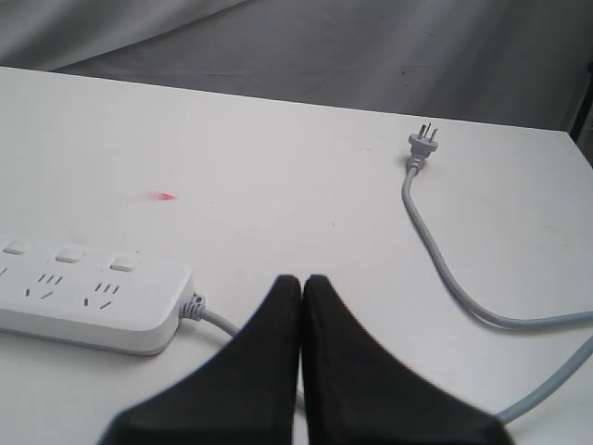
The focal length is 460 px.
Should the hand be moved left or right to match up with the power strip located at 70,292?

left

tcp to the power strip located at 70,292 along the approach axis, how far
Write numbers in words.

sixteen centimetres

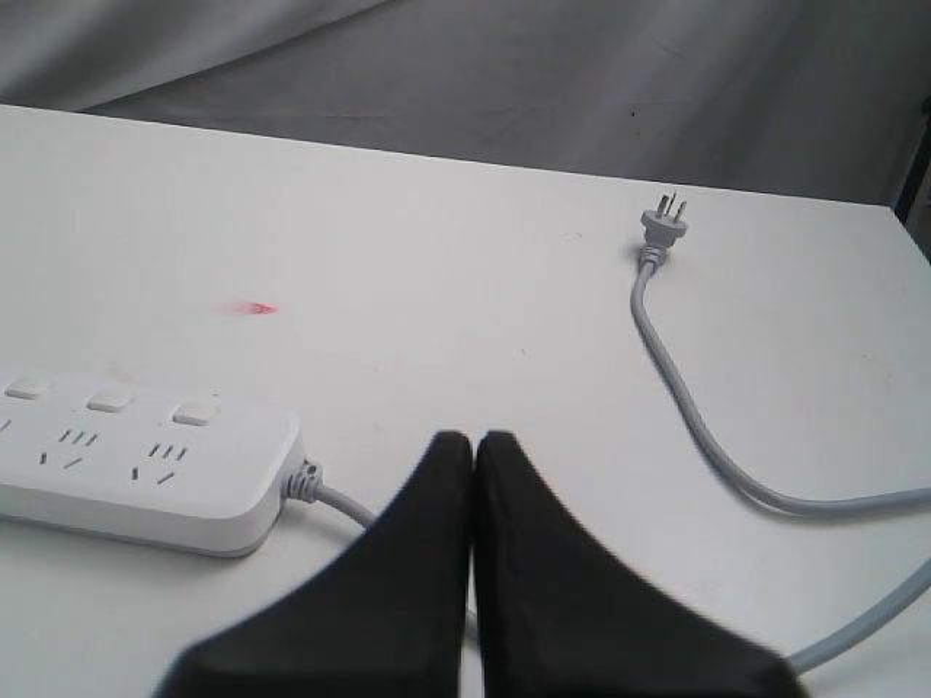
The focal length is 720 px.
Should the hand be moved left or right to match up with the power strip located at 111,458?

left

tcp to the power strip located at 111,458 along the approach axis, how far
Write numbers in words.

sixteen centimetres

